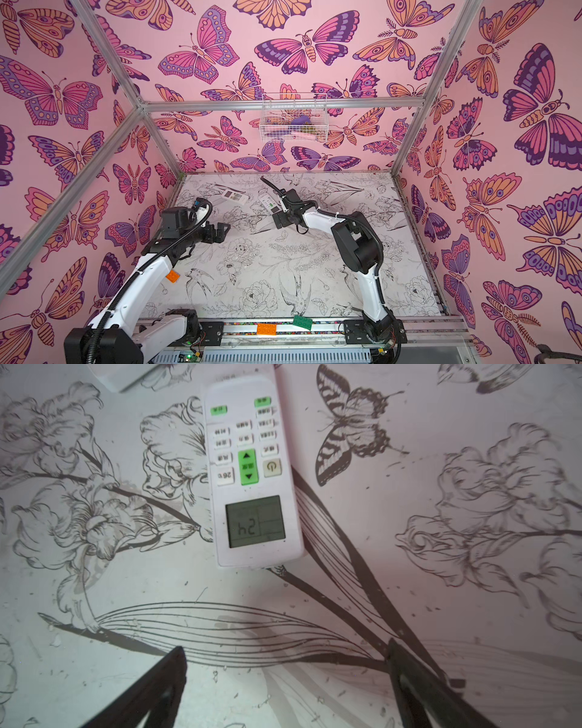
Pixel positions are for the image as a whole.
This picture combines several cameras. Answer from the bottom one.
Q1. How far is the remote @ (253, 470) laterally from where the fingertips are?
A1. left 1.9 centimetres

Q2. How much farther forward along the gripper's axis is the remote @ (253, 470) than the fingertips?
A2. 7.9 centimetres

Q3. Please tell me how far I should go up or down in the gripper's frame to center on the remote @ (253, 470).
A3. up 6.5 centimetres

